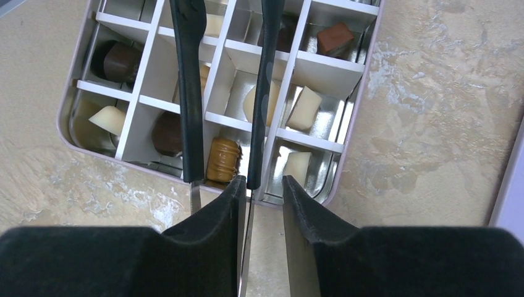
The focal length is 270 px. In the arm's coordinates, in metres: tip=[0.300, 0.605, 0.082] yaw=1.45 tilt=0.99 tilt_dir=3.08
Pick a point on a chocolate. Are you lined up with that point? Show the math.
Chocolate: at (223, 159)
Where the gripper would land if lowered straight down: (271, 179)
Offset right in the picture ≈ -0.033 m
Offset up in the picture ≈ 0.014 m
Picture right, in the arm's axes = (cos(yaw), sin(yaw)) = (cos(1.45), sin(1.45)) = (0.121, 0.993)
Picture up, in the arm's axes = (-sin(yaw), cos(yaw)) = (-0.993, 0.121)
Move = offset right × picture right + offset up × picture up = -0.033 × (0.121, 0.993) + 0.014 × (-0.993, 0.121) = (-0.018, -0.031) m
Target = tip + move = (0.300, 0.605) + (-0.018, -0.031) = (0.282, 0.574) m
Length of the move = √((-0.018)² + (-0.031)²) = 0.036 m
Lined up (within 0.02 m)? 0.036 ≥ 0.02, so no
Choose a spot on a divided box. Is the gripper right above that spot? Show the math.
Divided box: at (333, 69)
Where the gripper would land if lowered straight down: (271, 179)
Offset right in the picture ≈ 0.041 m
Offset up in the picture ≈ 0.067 m
Picture right, in the arm's axes = (cos(yaw), sin(yaw)) = (cos(1.45), sin(1.45)) = (0.121, 0.993)
Picture up, in the arm's axes = (-sin(yaw), cos(yaw)) = (-0.993, 0.121)
Move = offset right × picture right + offset up × picture up = 0.041 × (0.121, 0.993) + 0.067 × (-0.993, 0.121) = (-0.062, 0.049) m
Target = tip + move = (0.300, 0.605) + (-0.062, 0.049) = (0.238, 0.654) m
Length of the move = √((-0.062)² + 0.049²) = 0.079 m
Lined up (within 0.02 m)? 0.079 ≥ 0.02, so no
